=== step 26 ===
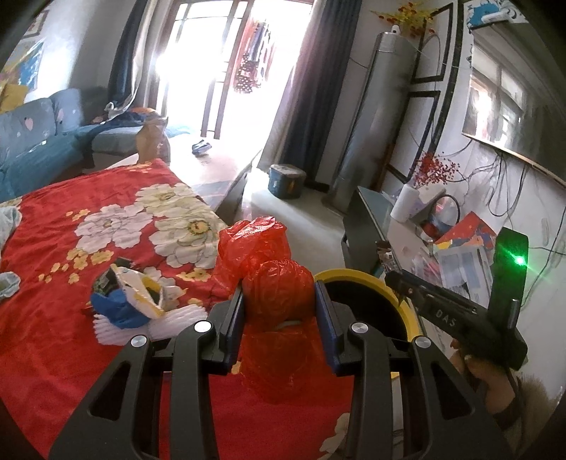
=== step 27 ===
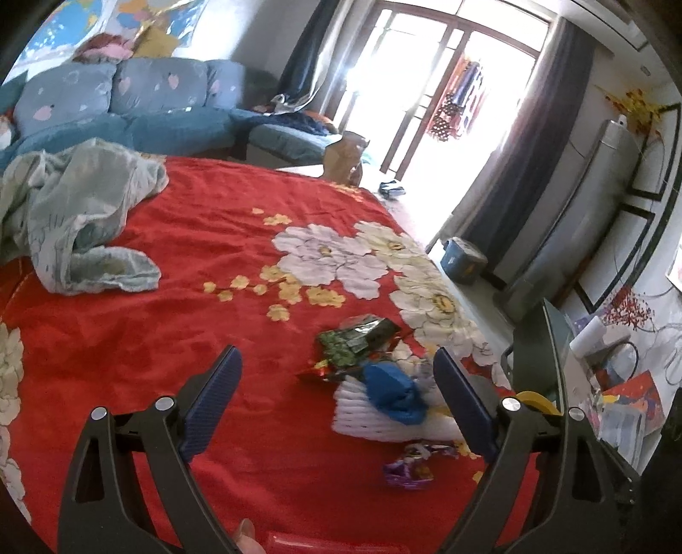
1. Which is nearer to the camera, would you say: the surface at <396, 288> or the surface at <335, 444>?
The closer one is the surface at <335, 444>.
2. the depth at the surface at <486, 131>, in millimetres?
Approximately 2114 mm.
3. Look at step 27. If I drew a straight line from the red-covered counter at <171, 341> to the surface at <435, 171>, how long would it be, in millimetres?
~2905 mm
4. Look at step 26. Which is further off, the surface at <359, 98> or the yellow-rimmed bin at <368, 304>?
The more distant is the surface at <359, 98>.
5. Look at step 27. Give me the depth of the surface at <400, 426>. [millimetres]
It's about 176 mm away.
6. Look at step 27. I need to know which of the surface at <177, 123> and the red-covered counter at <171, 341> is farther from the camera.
The surface at <177, 123> is further.
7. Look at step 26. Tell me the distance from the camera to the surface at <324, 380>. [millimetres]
Depth: 90 mm.
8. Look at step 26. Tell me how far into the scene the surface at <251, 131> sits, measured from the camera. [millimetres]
Depth: 2551 mm.
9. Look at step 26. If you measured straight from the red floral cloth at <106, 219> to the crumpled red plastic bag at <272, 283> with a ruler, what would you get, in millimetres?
Somewhere around 408 mm.
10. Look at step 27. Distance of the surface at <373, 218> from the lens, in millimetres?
532 mm, roughly.
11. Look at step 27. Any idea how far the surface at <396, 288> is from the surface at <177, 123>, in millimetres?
I get 1871 mm.
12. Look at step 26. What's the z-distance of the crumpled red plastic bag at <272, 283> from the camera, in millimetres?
Maybe 104 mm.
